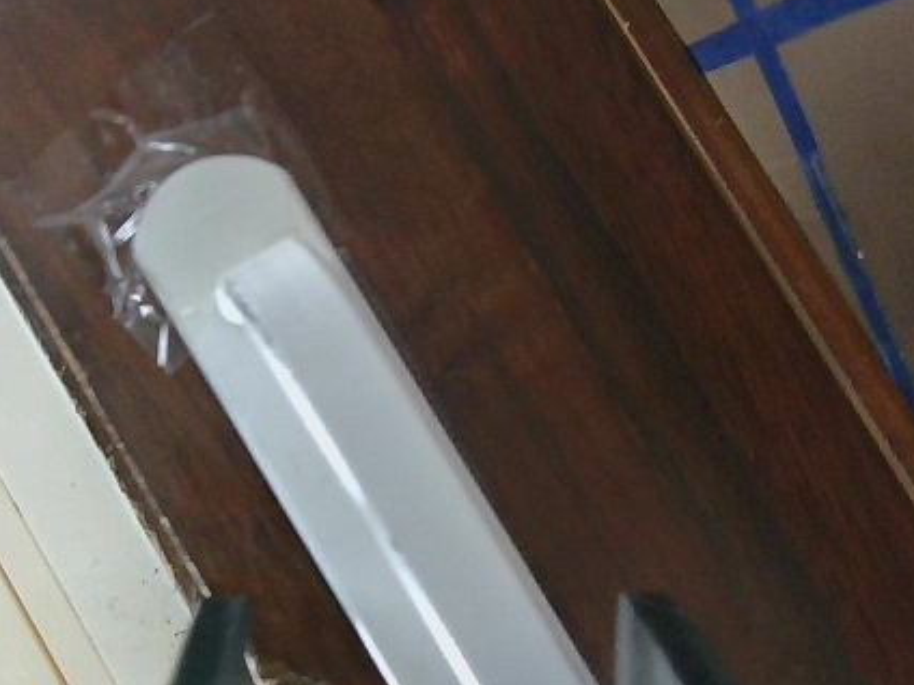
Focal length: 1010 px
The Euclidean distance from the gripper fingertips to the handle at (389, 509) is 27 mm.
